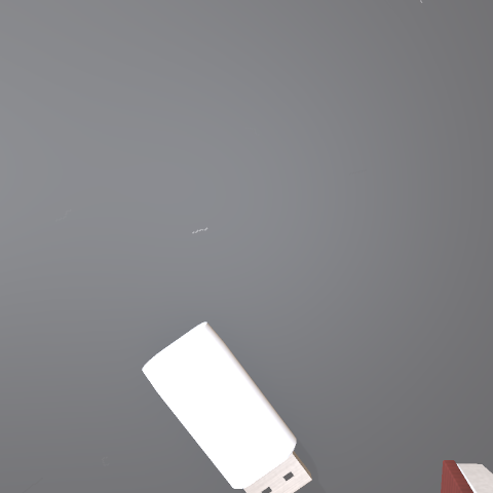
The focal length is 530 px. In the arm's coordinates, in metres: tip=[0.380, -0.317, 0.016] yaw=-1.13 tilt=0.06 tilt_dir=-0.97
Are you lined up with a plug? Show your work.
Plug: at (227, 413)
Where the gripper would land: (223, 421)
Offset right in the picture ≈ 0.001 m
Offset up in the picture ≈ 0.003 m
Picture right, in the arm's axes = (cos(yaw), sin(yaw)) = (cos(-1.13), sin(-1.13)) = (0.427, -0.904)
Picture up, in the arm's axes = (-sin(yaw), cos(yaw)) = (0.904, 0.427)
Move = offset right * picture right + offset up * picture up = 0.001 * (0.427, -0.904) + 0.003 * (0.904, 0.427) = (0.003, 0.000) m
New position = tip + move = (0.380, -0.317) + (0.003, 0.000) = (0.383, -0.317) m
Distance to move = sqrt(0.003^2 + 0.000^2) = 0.003 m
Lined up (within 0.02 m)? 0.003 < 0.02, so yes
